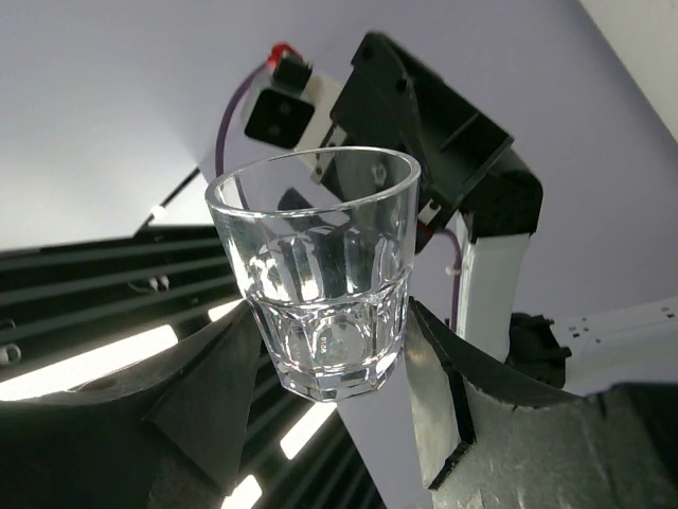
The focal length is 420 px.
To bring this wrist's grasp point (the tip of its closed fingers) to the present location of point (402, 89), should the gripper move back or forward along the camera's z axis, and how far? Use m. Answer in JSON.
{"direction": "forward", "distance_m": 0.069}

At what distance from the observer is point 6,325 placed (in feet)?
5.370

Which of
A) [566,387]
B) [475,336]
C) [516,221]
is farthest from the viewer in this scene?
[566,387]

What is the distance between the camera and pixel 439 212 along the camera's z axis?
26.6 cm

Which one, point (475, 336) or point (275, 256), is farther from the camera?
point (475, 336)

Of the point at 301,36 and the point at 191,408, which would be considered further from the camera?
the point at 301,36

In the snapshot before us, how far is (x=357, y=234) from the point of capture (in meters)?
0.103

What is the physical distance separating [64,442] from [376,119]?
23.1 centimetres

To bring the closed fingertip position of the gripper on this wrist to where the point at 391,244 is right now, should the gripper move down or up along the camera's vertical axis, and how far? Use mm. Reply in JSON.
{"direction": "up", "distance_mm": 21}

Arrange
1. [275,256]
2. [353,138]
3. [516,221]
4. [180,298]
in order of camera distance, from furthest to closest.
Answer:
1. [180,298]
2. [516,221]
3. [353,138]
4. [275,256]

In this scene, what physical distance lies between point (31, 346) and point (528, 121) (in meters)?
1.960

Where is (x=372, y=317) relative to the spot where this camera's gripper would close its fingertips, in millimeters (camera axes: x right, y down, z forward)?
(13, 1, -28)

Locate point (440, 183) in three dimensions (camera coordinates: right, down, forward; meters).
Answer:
(0.041, -0.030, 0.183)

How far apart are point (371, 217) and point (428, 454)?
58 mm

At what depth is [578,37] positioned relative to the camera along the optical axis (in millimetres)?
761

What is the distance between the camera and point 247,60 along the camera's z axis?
2.678 feet

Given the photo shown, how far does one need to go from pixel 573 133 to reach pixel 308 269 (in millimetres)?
839

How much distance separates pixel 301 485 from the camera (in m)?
2.674

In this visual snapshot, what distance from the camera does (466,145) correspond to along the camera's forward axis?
0.723 ft

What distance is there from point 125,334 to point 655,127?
2199 millimetres

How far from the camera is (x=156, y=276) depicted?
2360 millimetres

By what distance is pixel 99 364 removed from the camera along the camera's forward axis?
1.781 m

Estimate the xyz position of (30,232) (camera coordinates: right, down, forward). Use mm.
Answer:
(-719, -45, 932)

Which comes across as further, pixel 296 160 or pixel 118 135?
pixel 118 135

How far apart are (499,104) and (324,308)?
2.730 feet

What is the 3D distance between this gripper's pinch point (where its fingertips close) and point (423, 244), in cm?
14.9

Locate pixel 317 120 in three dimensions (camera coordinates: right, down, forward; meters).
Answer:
(-0.021, -0.093, 0.293)
